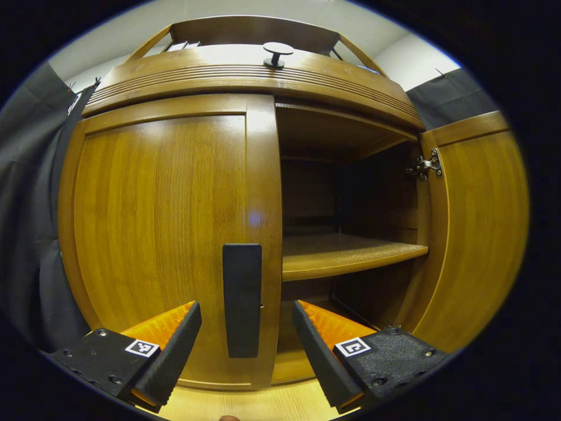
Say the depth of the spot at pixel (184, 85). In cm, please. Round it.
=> 15
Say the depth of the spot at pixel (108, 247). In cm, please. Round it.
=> 13
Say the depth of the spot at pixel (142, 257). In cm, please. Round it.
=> 14
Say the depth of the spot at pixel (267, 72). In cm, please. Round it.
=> 18
